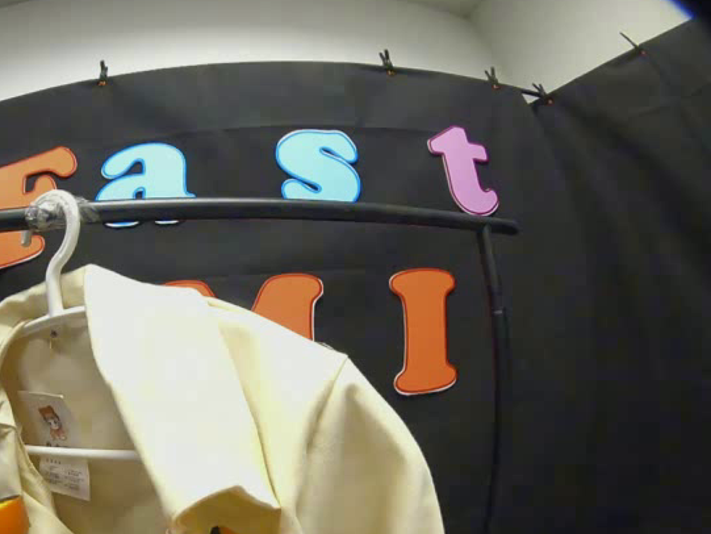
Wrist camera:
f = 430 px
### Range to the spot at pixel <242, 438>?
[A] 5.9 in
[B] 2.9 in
A

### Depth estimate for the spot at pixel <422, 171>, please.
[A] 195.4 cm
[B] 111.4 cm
B

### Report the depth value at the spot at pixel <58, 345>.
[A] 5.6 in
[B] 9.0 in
B

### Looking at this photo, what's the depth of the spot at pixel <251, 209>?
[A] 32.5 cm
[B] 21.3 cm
A

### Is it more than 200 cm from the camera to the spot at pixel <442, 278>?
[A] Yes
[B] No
B

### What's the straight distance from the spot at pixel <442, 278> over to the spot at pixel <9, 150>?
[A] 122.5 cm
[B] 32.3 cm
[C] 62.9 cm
A

